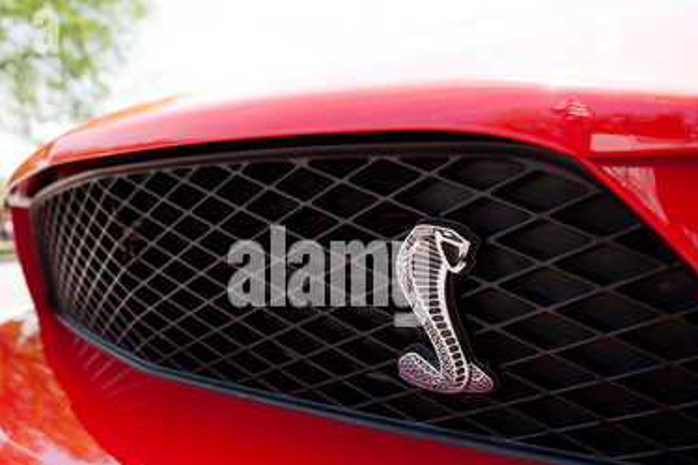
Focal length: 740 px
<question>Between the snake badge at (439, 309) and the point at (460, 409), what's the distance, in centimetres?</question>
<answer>Straight line: 9.5 centimetres.</answer>
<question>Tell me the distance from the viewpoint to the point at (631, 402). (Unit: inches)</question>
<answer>Close to 20.3 inches.</answer>
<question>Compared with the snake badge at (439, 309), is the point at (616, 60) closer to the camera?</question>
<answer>yes</answer>
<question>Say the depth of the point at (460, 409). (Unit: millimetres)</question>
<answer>That's 572 millimetres.</answer>
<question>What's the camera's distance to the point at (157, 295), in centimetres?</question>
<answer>I'd estimate 76.5 centimetres.</answer>
